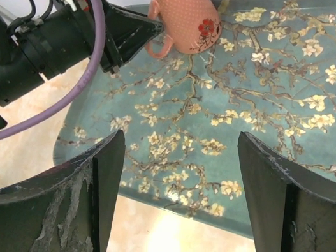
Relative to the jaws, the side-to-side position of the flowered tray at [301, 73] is 0.142 meters to the right.
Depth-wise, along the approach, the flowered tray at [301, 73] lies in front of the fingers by 0.162 meters.
